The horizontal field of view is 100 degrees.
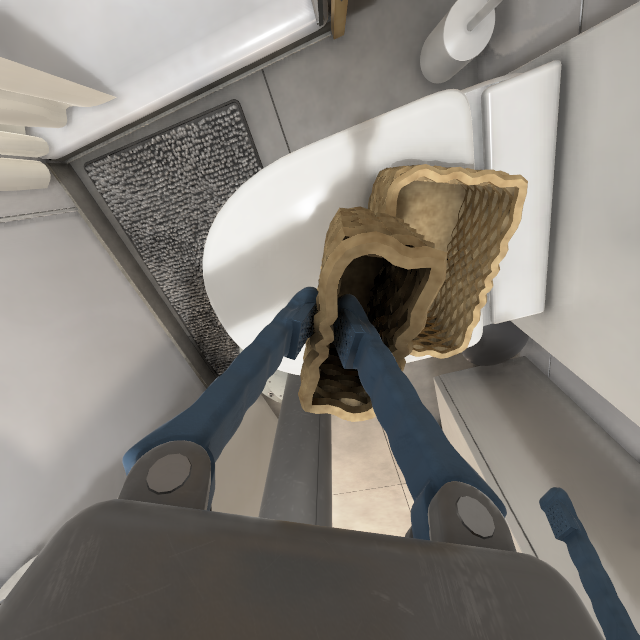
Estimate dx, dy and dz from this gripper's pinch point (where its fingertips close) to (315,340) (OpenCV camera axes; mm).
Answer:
(-6, 17, -28)

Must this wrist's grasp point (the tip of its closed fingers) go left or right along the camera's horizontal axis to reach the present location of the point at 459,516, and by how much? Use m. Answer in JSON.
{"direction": "right", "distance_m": 0.031}

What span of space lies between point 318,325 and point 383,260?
4.06 inches

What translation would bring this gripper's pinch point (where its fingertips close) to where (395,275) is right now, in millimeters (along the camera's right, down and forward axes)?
(49, -25, 6)

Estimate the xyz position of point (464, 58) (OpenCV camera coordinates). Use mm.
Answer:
(281, -509, 517)

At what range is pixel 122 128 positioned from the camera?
0.680 meters

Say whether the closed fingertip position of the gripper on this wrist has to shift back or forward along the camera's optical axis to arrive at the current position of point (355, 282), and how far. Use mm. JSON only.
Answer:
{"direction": "forward", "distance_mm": 52}

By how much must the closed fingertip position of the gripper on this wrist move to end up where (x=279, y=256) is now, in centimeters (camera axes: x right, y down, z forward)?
(-6.2, -8.6, 20.7)

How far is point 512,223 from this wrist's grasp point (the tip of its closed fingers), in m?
0.209

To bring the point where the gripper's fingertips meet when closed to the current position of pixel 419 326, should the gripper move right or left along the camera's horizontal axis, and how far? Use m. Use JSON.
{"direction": "right", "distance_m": 0.049}

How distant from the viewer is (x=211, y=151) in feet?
2.358

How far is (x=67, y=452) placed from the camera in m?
0.573

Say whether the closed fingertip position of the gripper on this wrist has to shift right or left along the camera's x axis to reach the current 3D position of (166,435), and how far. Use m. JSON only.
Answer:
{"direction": "left", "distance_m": 0.046}

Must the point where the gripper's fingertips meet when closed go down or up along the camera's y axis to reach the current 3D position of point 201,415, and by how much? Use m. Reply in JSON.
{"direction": "down", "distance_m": 0.034}

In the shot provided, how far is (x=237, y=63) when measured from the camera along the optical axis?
0.576 meters

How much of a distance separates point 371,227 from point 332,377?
114 millimetres

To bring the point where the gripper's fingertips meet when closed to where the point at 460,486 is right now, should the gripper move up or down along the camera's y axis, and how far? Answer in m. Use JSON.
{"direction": "down", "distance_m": 0.052}

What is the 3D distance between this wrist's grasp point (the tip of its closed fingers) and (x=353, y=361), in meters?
0.044

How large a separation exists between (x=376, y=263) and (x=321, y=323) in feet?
0.339

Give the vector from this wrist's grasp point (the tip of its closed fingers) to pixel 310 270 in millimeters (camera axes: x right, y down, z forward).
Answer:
(-18, -68, 216)
